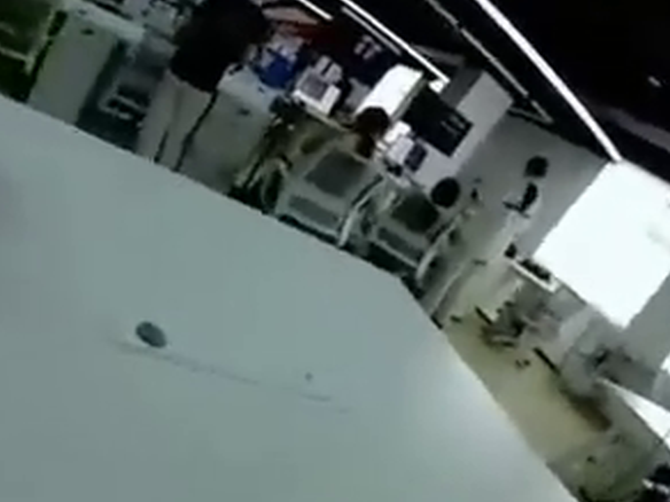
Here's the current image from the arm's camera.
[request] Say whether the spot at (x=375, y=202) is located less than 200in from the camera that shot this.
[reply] Yes.
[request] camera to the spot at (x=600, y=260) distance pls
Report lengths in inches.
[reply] 192.8in.
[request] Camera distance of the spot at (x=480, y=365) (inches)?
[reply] 144.8in.
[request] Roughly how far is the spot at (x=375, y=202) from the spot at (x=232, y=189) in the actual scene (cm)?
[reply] 100.5cm.
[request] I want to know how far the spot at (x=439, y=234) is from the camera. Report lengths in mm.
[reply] 3350mm.
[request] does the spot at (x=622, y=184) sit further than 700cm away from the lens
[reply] No.
